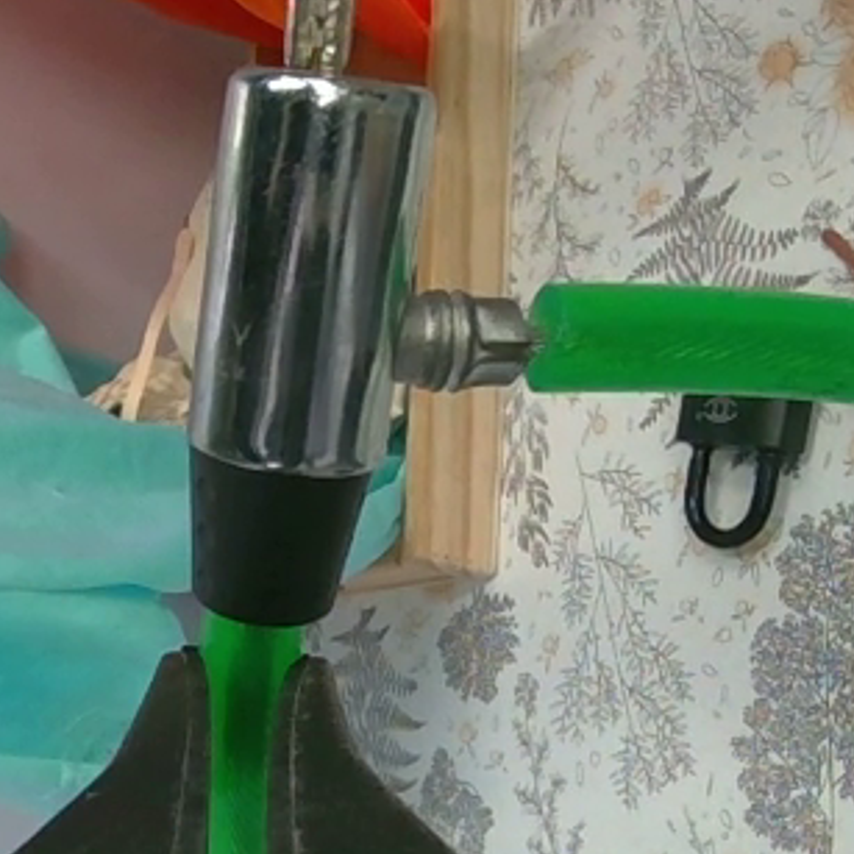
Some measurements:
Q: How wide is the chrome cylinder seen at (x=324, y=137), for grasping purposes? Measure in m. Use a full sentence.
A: The chrome cylinder seen at (x=324, y=137) has a width of 0.021 meters.
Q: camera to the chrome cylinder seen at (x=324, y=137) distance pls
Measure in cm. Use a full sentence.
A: The chrome cylinder seen at (x=324, y=137) lies at roughly 11.4 centimeters from the camera.
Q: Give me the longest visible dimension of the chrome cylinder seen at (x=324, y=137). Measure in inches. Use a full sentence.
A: Lengthwise, the chrome cylinder seen at (x=324, y=137) comes in at around 1.5 inches.
